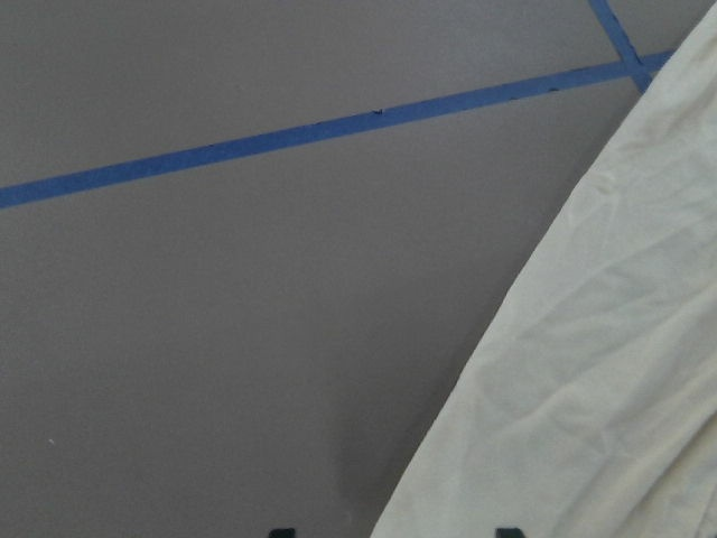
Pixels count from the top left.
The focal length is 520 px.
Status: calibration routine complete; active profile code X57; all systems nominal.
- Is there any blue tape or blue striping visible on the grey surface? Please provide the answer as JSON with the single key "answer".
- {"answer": "yes"}
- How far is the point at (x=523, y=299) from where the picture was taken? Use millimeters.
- approximately 212 millimeters
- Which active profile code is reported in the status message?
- The reported active profile code is X57.
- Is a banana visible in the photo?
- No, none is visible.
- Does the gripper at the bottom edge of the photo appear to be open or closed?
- The gripper appears to be open, as its two dark tips are spaced apart.
